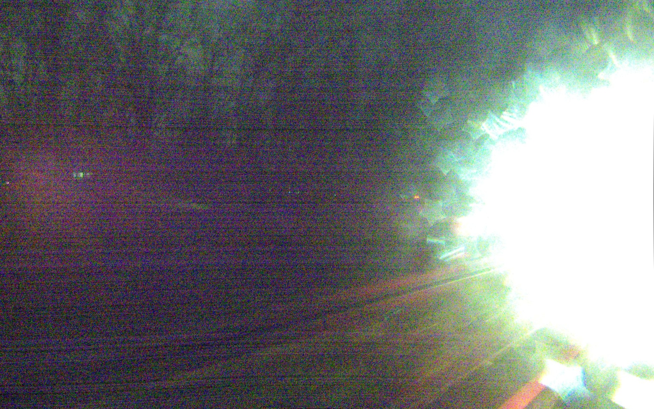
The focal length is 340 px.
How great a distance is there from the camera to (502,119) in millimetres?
26782

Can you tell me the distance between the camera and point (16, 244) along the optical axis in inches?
118

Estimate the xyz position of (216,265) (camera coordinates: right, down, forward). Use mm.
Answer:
(-7879, 4608, 24990)

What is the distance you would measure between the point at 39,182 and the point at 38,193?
1.12 feet

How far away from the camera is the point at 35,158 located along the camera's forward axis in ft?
11.0

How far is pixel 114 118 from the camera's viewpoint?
4.00 meters

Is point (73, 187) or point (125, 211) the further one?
point (125, 211)

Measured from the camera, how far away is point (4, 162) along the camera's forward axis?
10.4ft

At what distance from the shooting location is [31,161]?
334 cm

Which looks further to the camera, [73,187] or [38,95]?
[38,95]

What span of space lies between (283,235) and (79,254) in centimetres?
257

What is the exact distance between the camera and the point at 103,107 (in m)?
3.79

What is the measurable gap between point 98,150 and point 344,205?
3.98 metres

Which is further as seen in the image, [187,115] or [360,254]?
[360,254]

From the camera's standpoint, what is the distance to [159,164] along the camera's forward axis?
13.7ft

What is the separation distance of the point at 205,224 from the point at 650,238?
18.5m

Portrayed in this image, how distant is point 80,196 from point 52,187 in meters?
0.26

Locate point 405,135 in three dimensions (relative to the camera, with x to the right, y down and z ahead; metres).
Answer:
(7.18, -5.40, 29.16)

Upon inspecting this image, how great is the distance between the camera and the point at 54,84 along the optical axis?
3.74 m

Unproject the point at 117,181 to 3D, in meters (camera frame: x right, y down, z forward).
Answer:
(-2.21, -0.20, 3.63)

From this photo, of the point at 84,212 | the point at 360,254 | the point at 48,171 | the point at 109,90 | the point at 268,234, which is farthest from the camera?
the point at 360,254

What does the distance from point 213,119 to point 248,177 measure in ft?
5.05

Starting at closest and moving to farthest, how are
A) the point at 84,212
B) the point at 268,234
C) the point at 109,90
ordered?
the point at 109,90 → the point at 84,212 → the point at 268,234
